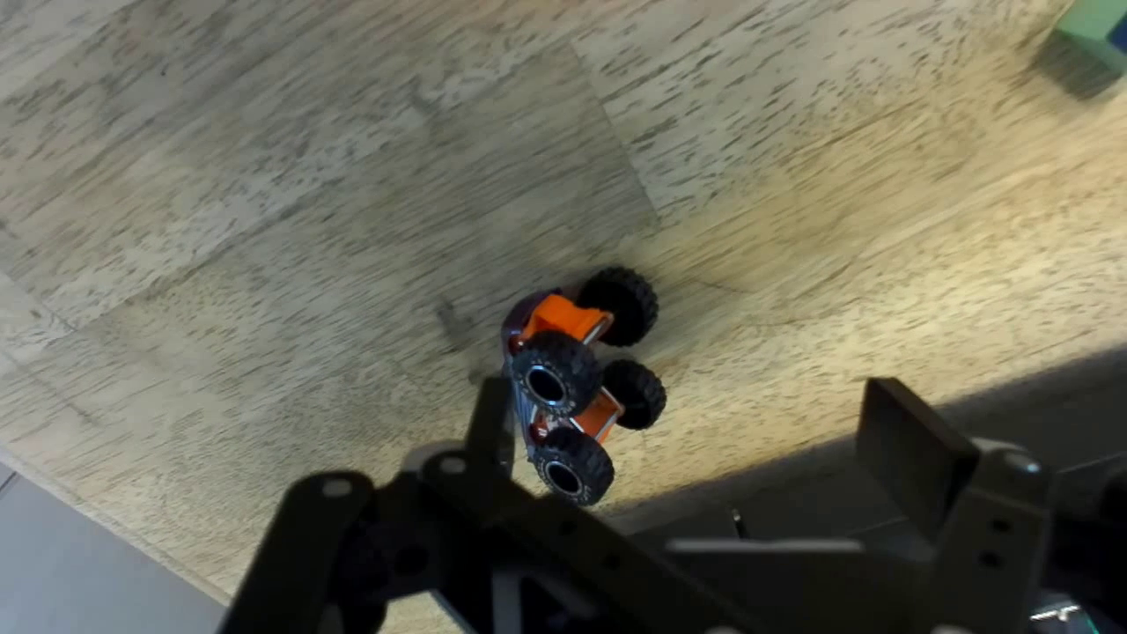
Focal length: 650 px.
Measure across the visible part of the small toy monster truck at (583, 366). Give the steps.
Real size: about 7.1 cm
Opposite edges: (576, 294), (596, 501)
Size in the image = sqrt((596 - 576)^2 + (501 - 294)^2) = 208 px
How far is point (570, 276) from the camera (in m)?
0.23
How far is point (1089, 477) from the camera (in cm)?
22.9
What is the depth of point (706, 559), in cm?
9.5
